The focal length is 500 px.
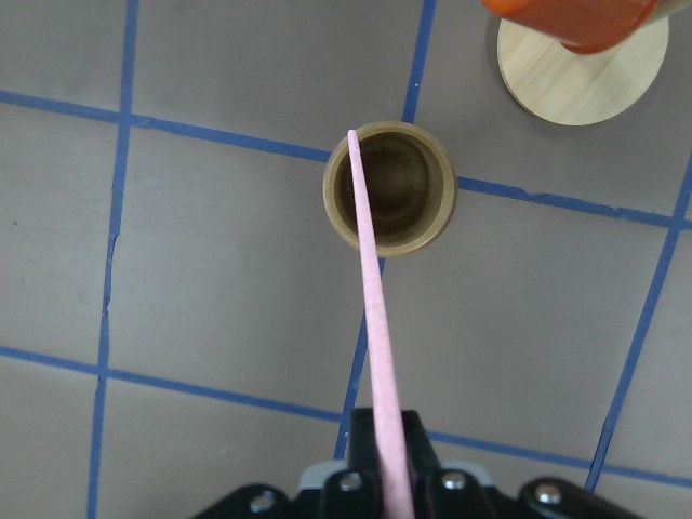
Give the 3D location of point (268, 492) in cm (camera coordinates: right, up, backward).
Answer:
(-1.7, -4.9, -10.7)

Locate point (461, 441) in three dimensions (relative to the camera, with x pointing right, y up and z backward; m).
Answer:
(0.106, -0.171, -0.473)

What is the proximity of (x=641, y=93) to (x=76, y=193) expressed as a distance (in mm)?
477

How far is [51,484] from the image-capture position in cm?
51.2

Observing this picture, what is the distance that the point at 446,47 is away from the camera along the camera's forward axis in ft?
1.315

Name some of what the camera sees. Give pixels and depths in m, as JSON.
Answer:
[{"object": "pink chopstick", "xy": [373, 314], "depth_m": 0.187}]

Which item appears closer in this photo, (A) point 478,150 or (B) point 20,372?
(A) point 478,150

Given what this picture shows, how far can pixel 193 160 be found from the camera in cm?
43.2

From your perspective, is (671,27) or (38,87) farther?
(38,87)

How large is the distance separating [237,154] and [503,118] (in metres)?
0.223

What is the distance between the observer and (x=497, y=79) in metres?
0.404

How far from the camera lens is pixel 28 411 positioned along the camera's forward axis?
495 mm

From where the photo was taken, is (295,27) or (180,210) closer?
(295,27)

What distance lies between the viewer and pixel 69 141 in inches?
17.15

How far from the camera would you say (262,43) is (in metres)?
0.409

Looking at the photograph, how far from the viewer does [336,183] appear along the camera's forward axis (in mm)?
311

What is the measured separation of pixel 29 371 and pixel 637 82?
1.950 ft

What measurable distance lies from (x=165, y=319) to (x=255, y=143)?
0.599 feet
